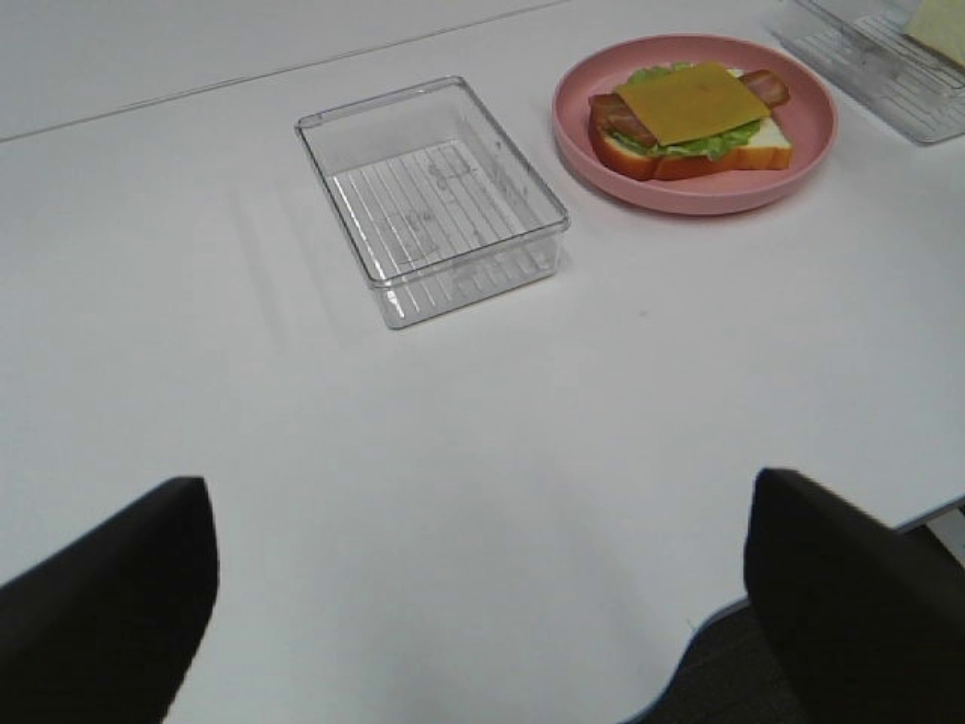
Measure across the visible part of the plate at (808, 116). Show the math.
Real size ~ 20.4 cm
Edges: (554, 125), (836, 125)
Size in pixels = 836 - 554 = 282 px
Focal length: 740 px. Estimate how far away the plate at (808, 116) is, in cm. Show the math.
Depth = focal length * real size / size in pixels = 740 * 20.4 / 282 = 53.5 cm
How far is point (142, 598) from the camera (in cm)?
9.6
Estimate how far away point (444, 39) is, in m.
0.71
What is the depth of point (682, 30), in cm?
69.8
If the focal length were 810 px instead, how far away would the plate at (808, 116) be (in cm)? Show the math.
Depth = focal length * real size / size in pixels = 810 * 20.4 / 282 = 58.6 cm
